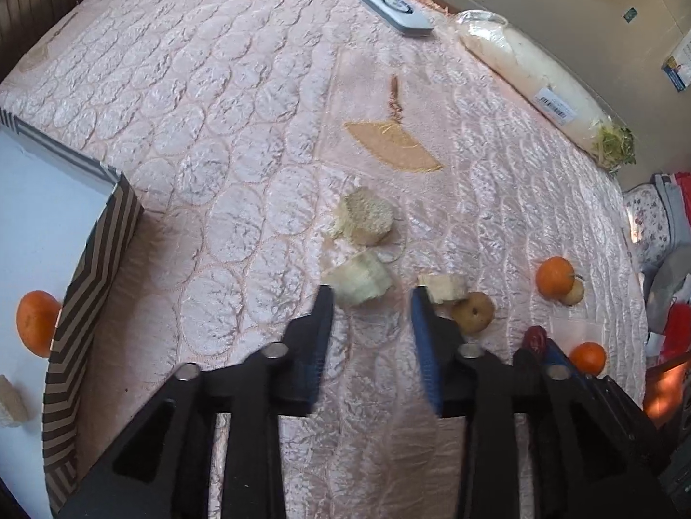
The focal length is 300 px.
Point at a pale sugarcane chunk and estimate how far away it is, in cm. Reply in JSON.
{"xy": [359, 284], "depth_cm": 13.9}
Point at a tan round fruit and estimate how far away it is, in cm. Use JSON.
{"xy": [473, 312], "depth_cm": 15.4}
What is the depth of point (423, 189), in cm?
20.0
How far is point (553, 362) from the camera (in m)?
0.163
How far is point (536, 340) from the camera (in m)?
0.169
